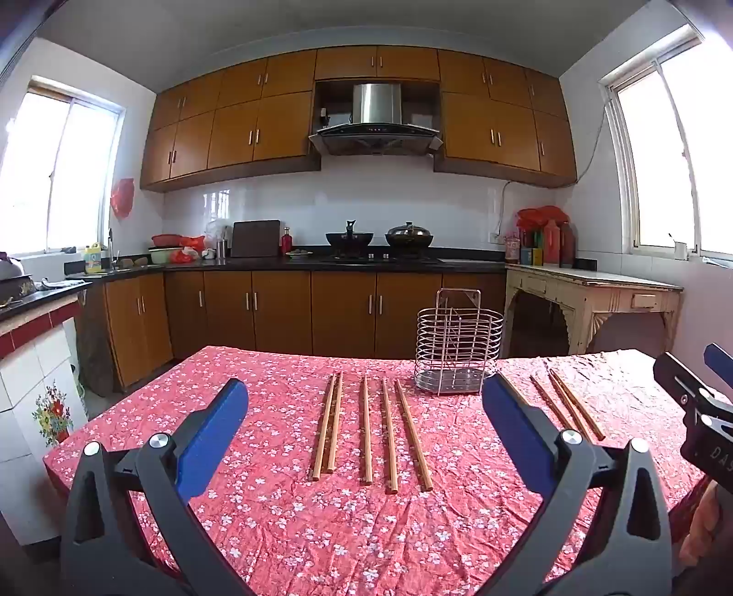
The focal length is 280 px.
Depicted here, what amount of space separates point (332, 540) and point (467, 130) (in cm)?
204.5

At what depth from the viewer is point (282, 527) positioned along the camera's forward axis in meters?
0.179

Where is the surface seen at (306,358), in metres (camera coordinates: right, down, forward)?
(-0.126, 0.128, 0.580)

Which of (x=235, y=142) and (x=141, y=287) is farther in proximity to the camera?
(x=235, y=142)

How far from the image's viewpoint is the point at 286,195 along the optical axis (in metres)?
2.066

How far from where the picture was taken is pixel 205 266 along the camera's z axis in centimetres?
162.7

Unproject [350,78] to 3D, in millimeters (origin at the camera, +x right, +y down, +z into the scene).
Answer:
(-110, -1534, 1536)

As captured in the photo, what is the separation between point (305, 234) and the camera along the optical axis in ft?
6.907

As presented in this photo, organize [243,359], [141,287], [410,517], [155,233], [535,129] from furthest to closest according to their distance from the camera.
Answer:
1. [155,233]
2. [535,129]
3. [141,287]
4. [243,359]
5. [410,517]

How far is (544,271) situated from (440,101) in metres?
1.361

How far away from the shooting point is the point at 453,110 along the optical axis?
5.057 ft

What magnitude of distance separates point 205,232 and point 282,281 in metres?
1.100

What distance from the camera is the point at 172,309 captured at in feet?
5.514

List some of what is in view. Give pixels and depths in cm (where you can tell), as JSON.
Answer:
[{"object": "table", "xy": [284, 527], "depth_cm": 17.9}, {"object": "chopsticks", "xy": [366, 433], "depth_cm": 33.2}, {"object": "wire holder", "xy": [458, 344]}]

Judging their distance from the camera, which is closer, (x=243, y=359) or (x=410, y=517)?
(x=410, y=517)

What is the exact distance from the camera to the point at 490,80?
147.1 centimetres

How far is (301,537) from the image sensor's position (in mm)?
172

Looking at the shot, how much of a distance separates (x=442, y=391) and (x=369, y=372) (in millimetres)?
150
